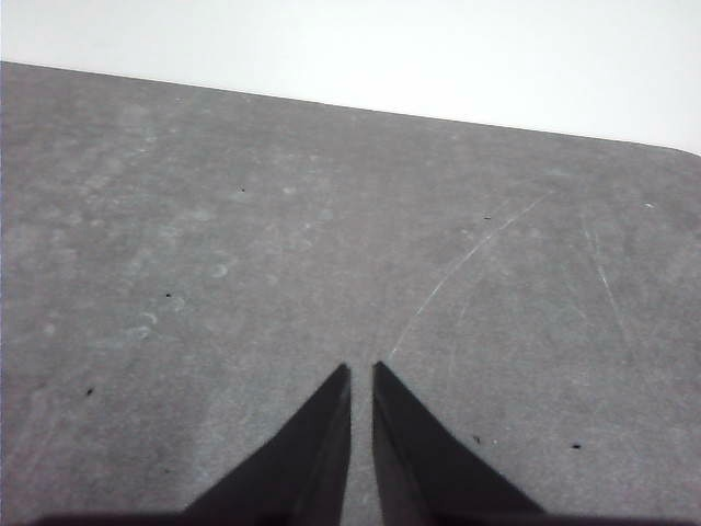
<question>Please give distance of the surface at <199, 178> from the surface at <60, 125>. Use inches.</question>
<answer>It comes to 7 inches.</answer>
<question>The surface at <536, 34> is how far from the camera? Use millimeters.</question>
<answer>The camera is 645 millimeters from the surface at <536, 34>.</answer>
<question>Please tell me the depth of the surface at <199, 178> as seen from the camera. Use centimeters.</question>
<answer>Its depth is about 46 centimeters.</answer>
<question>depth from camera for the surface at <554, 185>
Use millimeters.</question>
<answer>566 millimeters or so.</answer>
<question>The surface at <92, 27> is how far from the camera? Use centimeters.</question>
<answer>Close to 65 centimeters.</answer>
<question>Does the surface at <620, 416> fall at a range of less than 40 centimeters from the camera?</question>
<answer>Yep.</answer>
